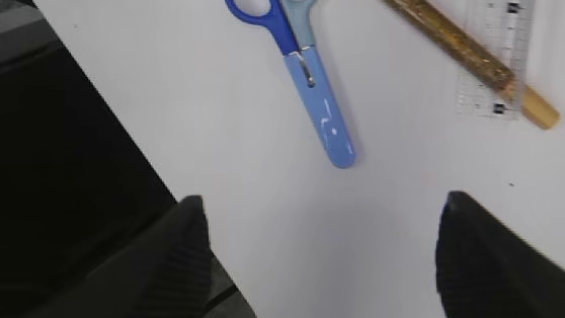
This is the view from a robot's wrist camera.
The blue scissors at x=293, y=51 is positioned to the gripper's left.
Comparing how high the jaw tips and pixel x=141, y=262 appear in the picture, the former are higher.
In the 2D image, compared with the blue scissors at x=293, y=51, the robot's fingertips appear lower.
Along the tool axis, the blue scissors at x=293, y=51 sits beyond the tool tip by 152 mm.
